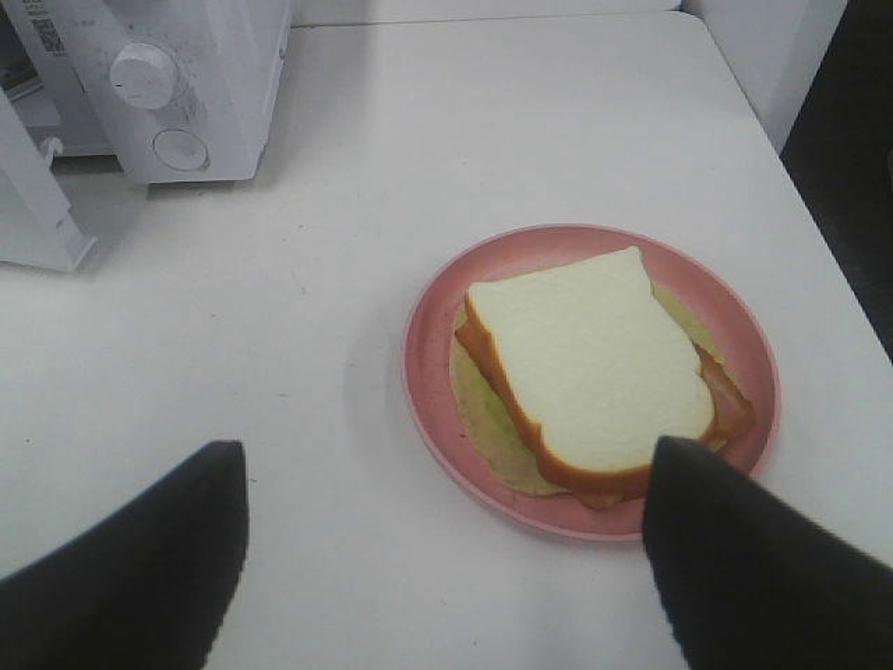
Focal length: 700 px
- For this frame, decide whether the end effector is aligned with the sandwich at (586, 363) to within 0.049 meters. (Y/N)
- N
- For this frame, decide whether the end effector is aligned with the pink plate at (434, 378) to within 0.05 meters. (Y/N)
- N
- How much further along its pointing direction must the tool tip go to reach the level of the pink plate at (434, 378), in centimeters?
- about 26.5 centimeters
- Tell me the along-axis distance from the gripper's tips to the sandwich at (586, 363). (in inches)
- about 9.0 inches
